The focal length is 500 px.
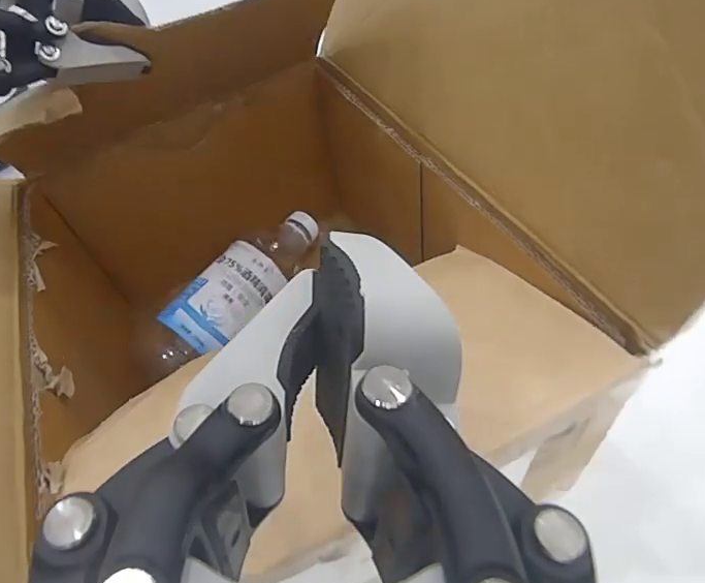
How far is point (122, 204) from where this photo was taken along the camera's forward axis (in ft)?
1.137

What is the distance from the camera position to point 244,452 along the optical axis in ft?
0.256

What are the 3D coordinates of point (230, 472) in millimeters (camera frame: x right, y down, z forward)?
(-19, 28, 76)

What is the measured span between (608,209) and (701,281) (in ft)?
0.142

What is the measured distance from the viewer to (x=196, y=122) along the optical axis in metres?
0.339

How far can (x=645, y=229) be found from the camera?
0.183m

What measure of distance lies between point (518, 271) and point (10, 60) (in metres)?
0.254

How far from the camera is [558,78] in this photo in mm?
204

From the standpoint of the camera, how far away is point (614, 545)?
11.41 inches

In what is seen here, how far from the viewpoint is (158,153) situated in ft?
1.109

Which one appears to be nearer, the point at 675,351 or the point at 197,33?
the point at 197,33

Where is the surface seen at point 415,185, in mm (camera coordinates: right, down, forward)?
(35, -63, 304)

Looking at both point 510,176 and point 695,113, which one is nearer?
point 695,113

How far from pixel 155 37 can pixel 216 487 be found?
0.280m

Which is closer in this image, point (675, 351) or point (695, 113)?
point (695, 113)

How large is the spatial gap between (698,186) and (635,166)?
0.079ft

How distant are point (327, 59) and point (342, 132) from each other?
5.3 cm

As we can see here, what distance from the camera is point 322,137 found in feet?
1.292

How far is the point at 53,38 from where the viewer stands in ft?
0.711

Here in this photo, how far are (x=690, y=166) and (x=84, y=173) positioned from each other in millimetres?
335

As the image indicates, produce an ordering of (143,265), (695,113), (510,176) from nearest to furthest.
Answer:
(695,113) < (510,176) < (143,265)

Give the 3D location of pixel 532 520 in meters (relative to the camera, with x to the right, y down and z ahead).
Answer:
(0.025, 0.033, 0.073)

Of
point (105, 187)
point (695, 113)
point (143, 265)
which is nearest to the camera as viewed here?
point (695, 113)
